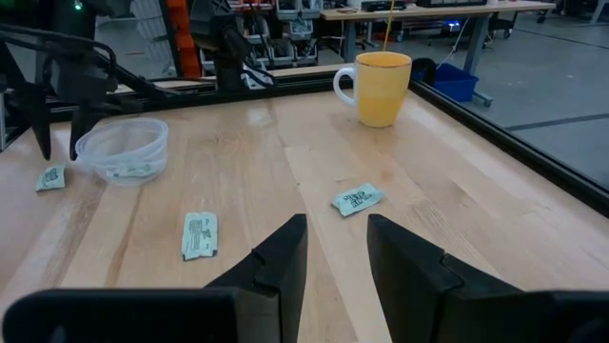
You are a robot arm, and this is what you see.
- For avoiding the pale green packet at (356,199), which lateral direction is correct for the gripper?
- left
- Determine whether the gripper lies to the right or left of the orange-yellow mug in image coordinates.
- left
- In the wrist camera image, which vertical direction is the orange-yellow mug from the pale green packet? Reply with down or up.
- up
